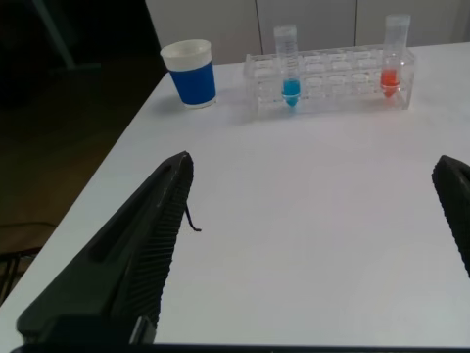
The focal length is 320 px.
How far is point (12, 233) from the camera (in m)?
1.42
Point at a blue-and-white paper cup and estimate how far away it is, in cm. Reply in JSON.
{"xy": [187, 58], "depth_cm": 46.6}
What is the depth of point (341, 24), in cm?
129.6
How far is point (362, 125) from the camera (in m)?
0.44
